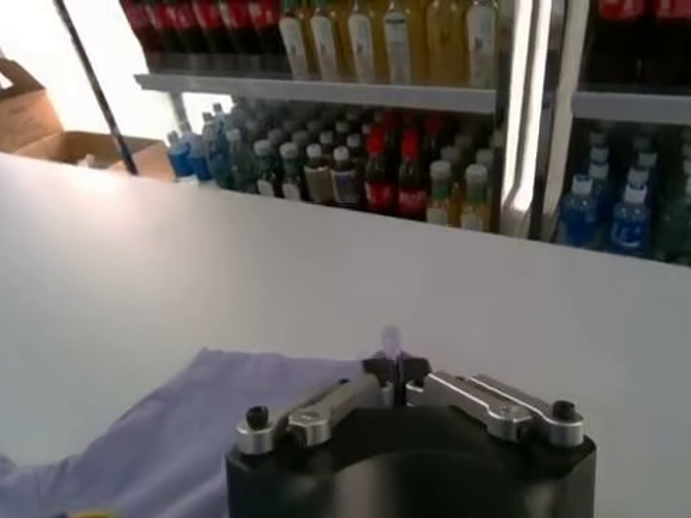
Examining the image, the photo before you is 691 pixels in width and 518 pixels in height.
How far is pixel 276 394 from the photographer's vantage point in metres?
0.250

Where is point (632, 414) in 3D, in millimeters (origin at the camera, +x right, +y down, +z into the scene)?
(123, 67, 189)

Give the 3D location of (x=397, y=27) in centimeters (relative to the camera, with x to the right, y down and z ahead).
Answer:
(8.7, -38.3, 77.0)

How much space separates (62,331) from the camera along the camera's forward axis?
297mm

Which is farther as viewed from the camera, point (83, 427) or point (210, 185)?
point (210, 185)

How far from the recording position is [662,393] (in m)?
0.194

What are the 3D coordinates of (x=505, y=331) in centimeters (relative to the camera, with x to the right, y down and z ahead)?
(8.4, 3.8, 23.7)

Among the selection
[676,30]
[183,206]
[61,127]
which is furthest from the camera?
[61,127]

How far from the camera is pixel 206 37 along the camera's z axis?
0.997 metres

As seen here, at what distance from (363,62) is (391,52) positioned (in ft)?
0.197

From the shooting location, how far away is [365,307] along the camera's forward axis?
0.881 feet

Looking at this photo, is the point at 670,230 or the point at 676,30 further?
the point at 670,230

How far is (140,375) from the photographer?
0.842 ft

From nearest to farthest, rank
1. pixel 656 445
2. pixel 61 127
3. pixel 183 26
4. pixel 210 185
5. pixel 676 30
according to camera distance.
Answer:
pixel 656 445, pixel 676 30, pixel 183 26, pixel 210 185, pixel 61 127

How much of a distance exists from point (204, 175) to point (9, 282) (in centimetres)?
89.6

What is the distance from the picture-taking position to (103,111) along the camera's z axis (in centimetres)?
114.4

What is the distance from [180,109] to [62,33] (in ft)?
2.253

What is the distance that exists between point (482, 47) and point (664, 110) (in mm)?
281

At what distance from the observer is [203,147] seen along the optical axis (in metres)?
1.197

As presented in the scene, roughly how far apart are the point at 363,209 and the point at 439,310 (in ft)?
2.512

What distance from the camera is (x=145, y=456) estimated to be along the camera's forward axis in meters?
0.215

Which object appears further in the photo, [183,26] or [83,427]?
[183,26]

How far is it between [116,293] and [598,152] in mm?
815
